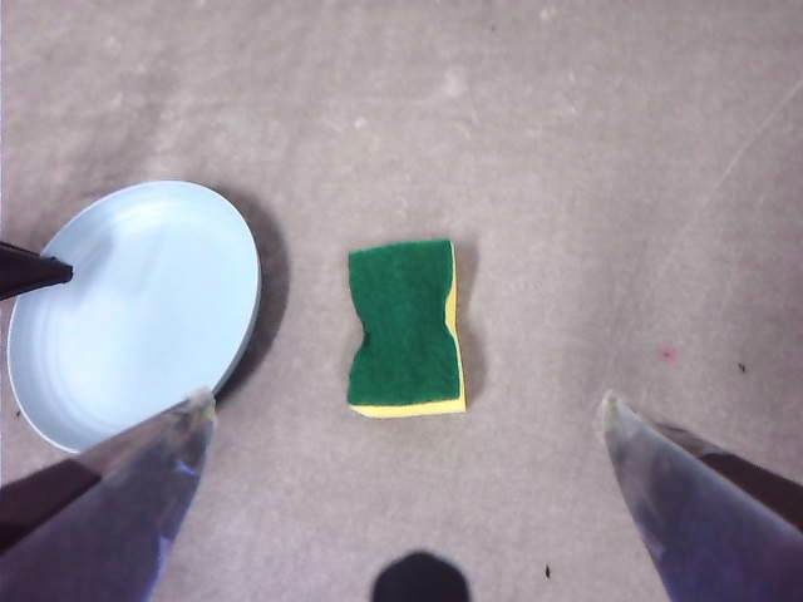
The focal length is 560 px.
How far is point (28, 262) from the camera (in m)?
0.396
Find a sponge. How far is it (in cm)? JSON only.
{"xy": [408, 366], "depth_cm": 32.1}
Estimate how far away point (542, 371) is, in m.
0.332
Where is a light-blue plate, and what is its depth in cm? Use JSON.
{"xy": [148, 326], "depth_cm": 41.2}
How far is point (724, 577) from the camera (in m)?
0.082
